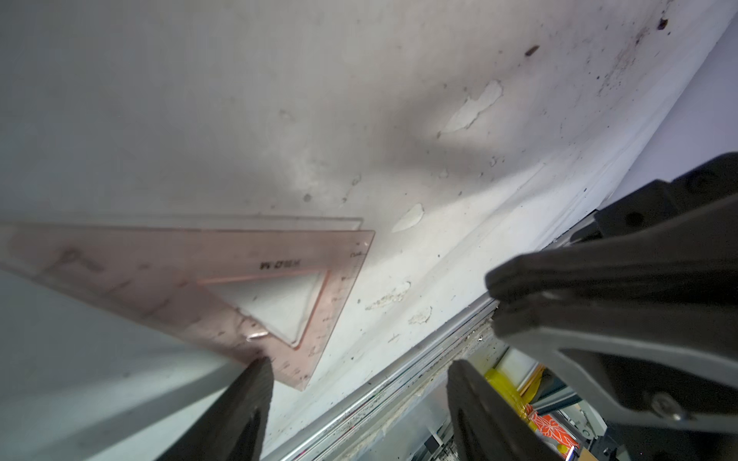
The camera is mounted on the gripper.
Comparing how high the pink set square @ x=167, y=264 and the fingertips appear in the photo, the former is higher.
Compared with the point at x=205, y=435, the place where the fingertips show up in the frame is higher.
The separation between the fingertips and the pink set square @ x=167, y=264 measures 7.2 centimeters.
